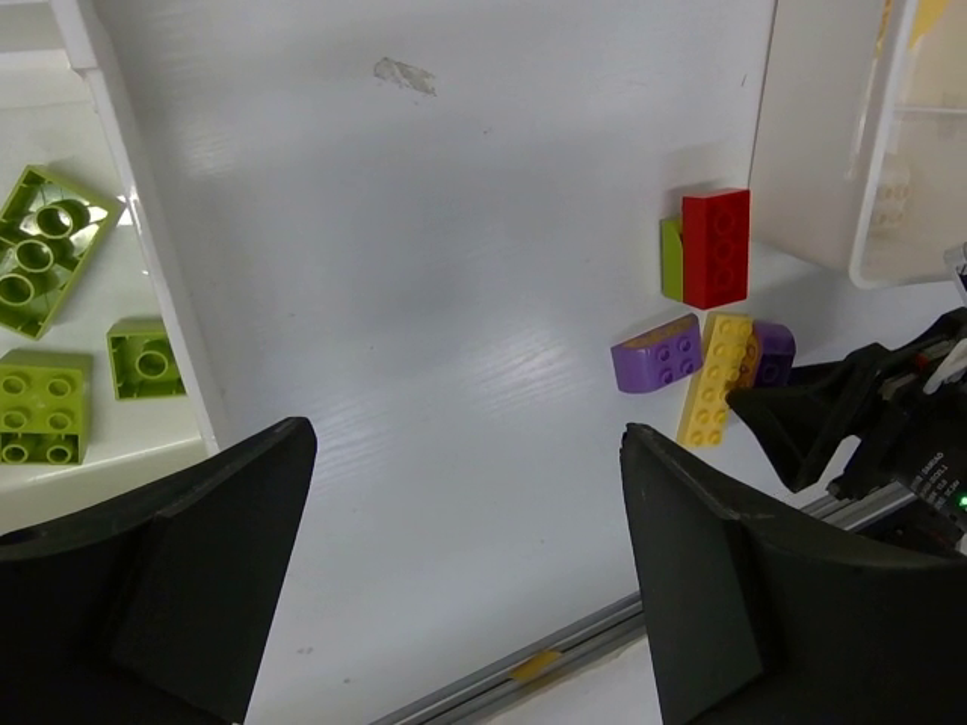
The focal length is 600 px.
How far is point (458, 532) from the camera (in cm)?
38.2
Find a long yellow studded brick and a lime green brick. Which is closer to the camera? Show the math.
Long yellow studded brick: pixel (727, 333), depth ≈ 39.3 cm
Lime green brick: pixel (46, 401), depth ≈ 25.6 cm
Depths: 25.6 < 39.3
Closer to the camera: lime green brick
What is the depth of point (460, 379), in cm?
34.7
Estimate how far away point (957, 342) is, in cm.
30.7
